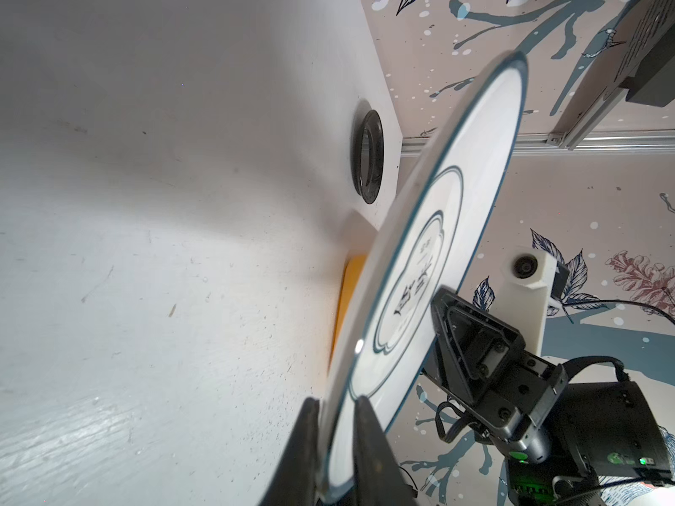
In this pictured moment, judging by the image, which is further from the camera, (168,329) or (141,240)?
(168,329)

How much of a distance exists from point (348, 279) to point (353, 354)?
40.2cm

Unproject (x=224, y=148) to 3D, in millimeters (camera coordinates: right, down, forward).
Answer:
(-84, -73, 209)

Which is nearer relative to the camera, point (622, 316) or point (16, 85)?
point (16, 85)

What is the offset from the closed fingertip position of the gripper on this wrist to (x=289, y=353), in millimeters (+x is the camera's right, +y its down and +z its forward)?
(-56, 61, 242)

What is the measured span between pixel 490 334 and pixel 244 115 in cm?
25.0

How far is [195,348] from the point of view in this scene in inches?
8.11

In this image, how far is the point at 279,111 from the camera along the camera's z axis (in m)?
0.27

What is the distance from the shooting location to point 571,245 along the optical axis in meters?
0.70

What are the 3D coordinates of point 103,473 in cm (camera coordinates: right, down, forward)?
(-12.8, 11.2, 15.7)

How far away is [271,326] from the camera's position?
29.7 centimetres

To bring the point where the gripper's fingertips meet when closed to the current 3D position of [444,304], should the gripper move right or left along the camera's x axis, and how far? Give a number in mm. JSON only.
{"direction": "right", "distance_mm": 77}

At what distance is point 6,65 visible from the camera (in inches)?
4.13

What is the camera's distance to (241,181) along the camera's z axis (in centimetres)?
23.0

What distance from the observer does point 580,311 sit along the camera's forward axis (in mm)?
684

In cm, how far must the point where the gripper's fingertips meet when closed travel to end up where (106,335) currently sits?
13.3

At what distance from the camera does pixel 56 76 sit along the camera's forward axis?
0.12 meters

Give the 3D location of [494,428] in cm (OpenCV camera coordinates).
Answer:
(10.7, 11.2, 19.7)

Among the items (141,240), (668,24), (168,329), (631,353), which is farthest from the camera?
(631,353)

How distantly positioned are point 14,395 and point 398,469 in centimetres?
15.9

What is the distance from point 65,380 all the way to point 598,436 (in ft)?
1.17

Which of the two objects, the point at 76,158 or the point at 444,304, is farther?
the point at 444,304

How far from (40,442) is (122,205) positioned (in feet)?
0.35

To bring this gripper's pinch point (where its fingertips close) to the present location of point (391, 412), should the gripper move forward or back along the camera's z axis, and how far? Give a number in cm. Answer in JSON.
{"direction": "forward", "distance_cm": 6.8}

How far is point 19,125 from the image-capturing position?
0.361 ft

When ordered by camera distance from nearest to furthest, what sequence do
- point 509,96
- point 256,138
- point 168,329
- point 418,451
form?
point 509,96 < point 168,329 < point 256,138 < point 418,451

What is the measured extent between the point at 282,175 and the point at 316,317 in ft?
0.64
